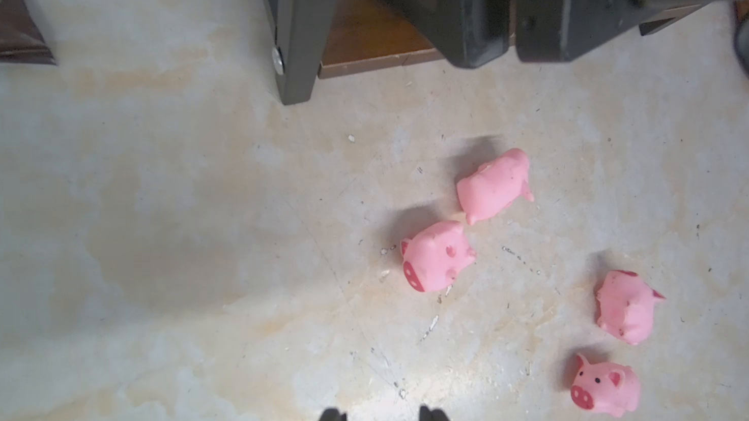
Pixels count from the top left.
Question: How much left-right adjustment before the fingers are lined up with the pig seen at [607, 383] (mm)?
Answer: Right: 148 mm.

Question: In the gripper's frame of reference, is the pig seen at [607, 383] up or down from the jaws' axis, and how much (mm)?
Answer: Down: 94 mm.

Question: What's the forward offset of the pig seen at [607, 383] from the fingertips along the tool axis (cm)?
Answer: About 8.4 cm.

